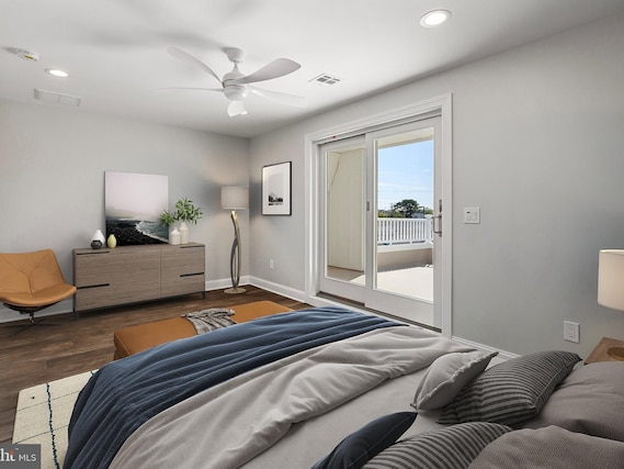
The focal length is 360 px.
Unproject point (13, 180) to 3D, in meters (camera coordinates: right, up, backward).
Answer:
(-3.29, 0.59, -3.98)

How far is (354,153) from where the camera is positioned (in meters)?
4.19

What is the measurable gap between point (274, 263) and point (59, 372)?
2.99 meters

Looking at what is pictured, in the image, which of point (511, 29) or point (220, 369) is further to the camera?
point (511, 29)

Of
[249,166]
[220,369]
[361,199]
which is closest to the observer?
[220,369]

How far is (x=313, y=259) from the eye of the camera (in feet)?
15.2

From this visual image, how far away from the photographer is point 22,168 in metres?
4.03

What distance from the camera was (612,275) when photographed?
1.70m

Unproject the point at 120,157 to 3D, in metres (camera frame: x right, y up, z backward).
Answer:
(-2.46, 0.99, -4.62)

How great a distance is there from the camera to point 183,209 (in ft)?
16.3

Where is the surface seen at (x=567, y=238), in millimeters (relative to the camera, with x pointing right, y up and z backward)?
(1708, -29, -2372)

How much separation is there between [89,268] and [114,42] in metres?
2.50

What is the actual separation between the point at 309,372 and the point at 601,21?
8.95 ft

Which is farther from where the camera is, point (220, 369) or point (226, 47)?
point (226, 47)

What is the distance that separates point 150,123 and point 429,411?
494 cm

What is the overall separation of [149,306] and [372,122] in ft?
11.3

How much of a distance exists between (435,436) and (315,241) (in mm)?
3884

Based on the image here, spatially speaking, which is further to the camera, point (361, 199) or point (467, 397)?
point (361, 199)

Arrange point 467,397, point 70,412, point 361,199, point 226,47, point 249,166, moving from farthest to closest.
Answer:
point 249,166
point 361,199
point 226,47
point 70,412
point 467,397

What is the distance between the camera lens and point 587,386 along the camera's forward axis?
39.0 inches

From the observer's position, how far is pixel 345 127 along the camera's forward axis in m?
4.00

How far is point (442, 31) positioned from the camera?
2.40 m

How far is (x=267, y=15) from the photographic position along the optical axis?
227 centimetres
